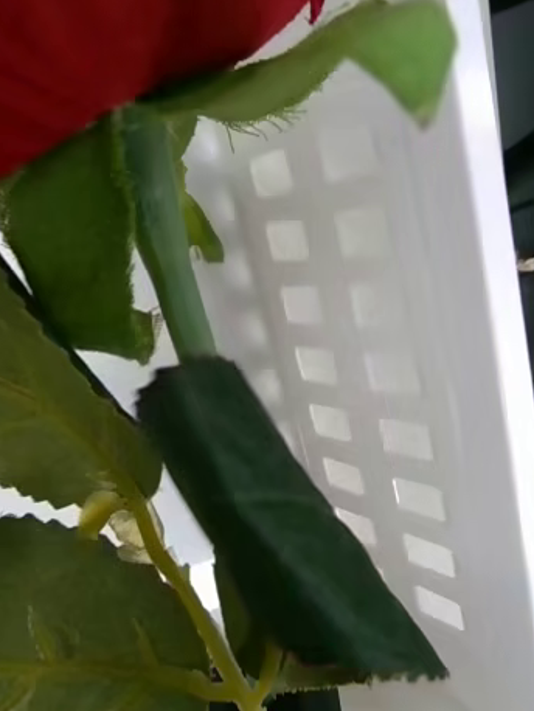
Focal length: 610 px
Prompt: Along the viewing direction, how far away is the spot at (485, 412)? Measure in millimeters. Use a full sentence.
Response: The camera sees the spot at (485, 412) at a depth of 188 mm.

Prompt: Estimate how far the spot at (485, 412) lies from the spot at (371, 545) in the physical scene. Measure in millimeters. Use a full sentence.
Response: In the real scene, the spot at (371, 545) and the spot at (485, 412) are separated by 97 mm, point to point.

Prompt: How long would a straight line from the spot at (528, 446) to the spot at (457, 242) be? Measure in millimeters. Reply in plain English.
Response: Straight-line distance, the spot at (528, 446) to the spot at (457, 242): 68 mm.

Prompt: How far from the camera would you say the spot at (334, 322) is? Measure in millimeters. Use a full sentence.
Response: In this image, the depth of the spot at (334, 322) is roughly 225 mm.

